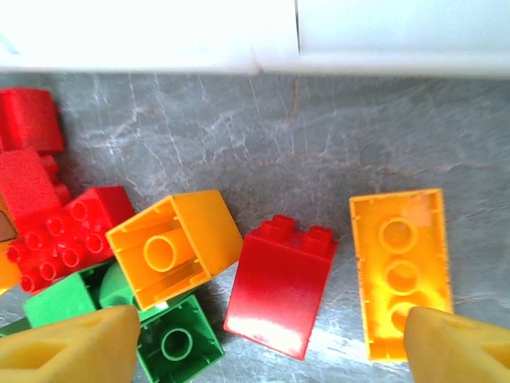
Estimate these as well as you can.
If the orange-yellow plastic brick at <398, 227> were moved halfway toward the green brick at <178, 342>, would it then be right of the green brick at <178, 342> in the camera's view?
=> Yes.
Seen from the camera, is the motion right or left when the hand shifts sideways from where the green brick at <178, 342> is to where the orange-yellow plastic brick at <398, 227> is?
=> Right.
